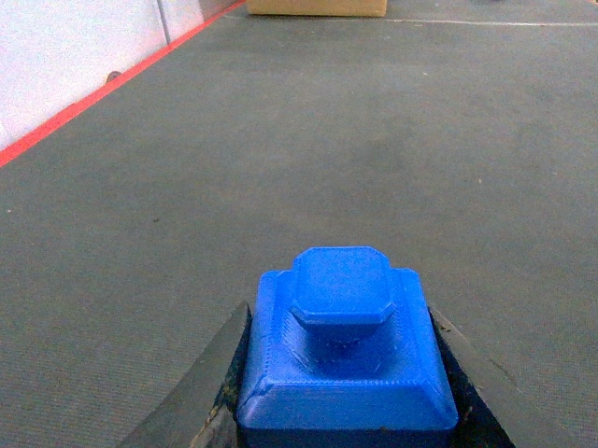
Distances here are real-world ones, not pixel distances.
**what is distance between pixel (404, 343) and pixel (179, 269)**
~31.8 cm

**Camera distance of pixel (179, 269)?**
~36.0 cm

**How far is pixel (212, 290) from me, looking through this camera?**
~33.8 cm

**Would pixel (163, 171) be farther from the viewpoint than pixel (404, 343)? True or false?**
true

**Can you estimate how far pixel (334, 157) is from pixel (438, 128)?**
~18.9 cm

**Any idea how far pixel (192, 18) is from pixel (163, 171)?**
~86.4 cm

**Which is the more faraway one, pixel (334, 157) or pixel (192, 18)?**
pixel (192, 18)

**Is distance camera to pixel (438, 128) smaller than 30 cm? True or false?**
false

